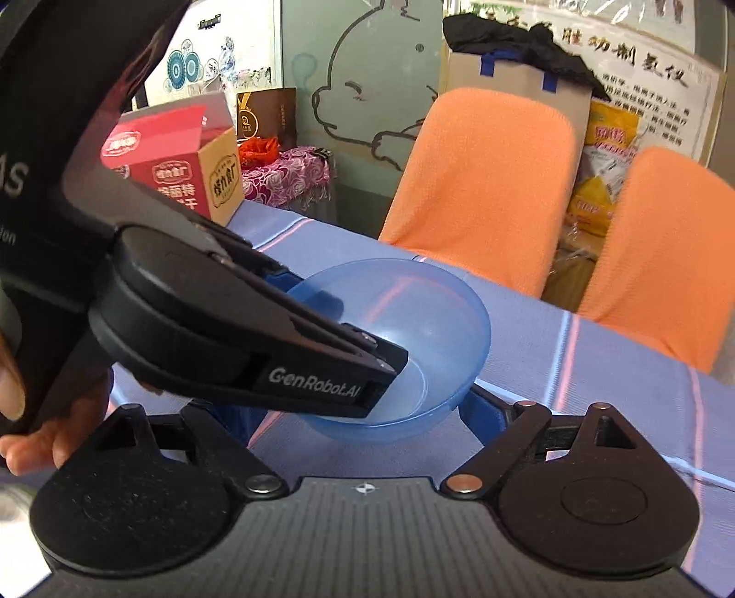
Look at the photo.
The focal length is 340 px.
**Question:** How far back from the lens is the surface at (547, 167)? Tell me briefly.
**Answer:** The estimated depth of the surface at (547, 167) from the camera is 566 mm.

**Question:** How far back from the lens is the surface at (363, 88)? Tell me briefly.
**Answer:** The estimated depth of the surface at (363, 88) from the camera is 1234 mm.

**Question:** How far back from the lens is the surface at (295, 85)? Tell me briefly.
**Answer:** The estimated depth of the surface at (295, 85) from the camera is 1381 mm.

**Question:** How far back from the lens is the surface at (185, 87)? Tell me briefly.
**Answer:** The estimated depth of the surface at (185, 87) from the camera is 1712 mm.

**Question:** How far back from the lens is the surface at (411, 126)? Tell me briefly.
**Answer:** The estimated depth of the surface at (411, 126) from the camera is 1227 mm.

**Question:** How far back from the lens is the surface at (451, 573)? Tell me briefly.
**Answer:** The estimated depth of the surface at (451, 573) from the camera is 35 mm.

